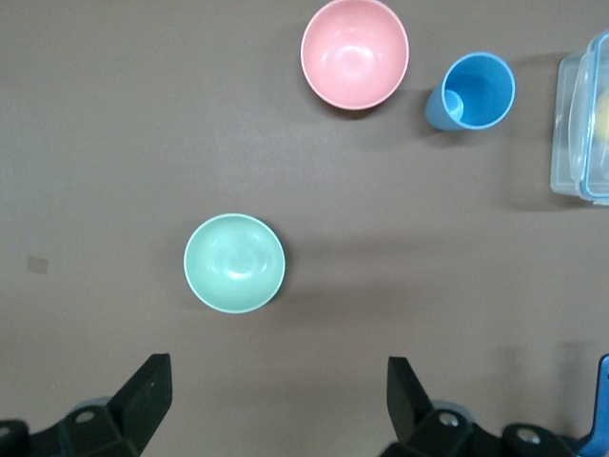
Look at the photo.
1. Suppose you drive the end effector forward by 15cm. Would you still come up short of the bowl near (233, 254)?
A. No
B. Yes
B. Yes
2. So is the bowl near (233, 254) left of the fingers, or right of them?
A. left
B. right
A. left
